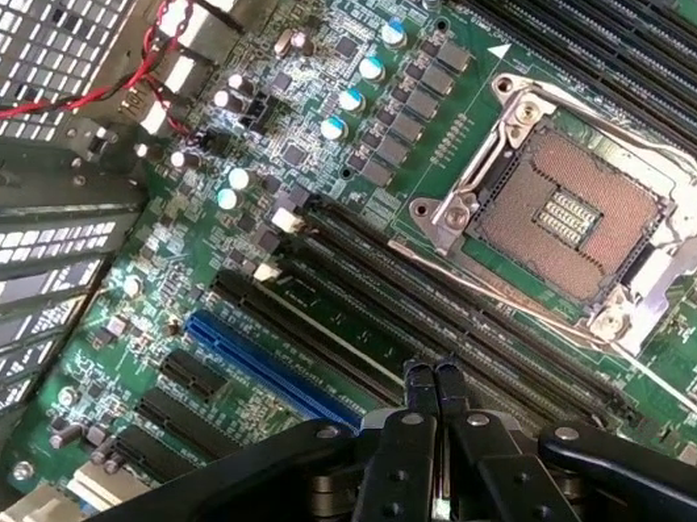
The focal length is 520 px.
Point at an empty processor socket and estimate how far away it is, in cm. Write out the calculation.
Location: (568, 208)
Edge pixels: (500, 172), (633, 260)
Apparent size = sqrt((633 - 500)^2 + (260 - 172)^2) = 159 px
True size ≈ 5.9 cm
Depth = focal length * true size / apparent size = 520 * 5.9 / 159 = 19.3 cm
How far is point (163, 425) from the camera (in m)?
0.209
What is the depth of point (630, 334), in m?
0.186
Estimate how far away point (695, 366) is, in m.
0.195
